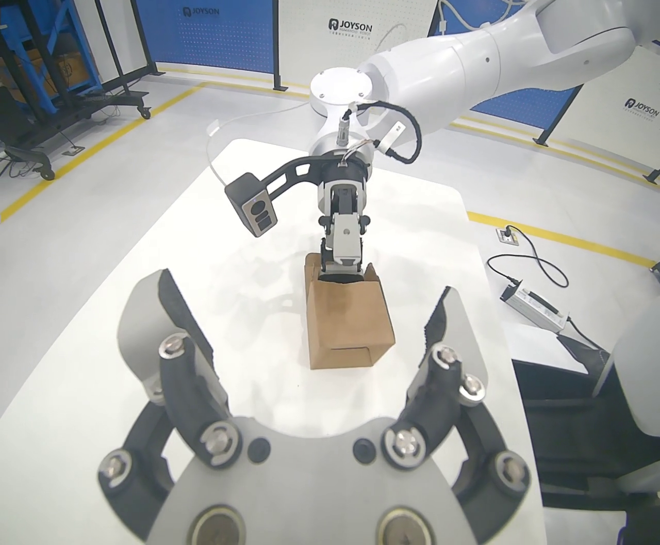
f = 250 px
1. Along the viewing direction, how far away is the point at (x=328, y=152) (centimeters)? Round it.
About 27 cm.
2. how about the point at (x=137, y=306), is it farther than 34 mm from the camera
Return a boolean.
true
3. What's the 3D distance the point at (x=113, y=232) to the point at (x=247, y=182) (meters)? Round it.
About 1.36 m.
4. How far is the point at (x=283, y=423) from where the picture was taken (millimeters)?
Close to 263 mm.
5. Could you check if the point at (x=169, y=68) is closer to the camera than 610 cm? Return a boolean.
true
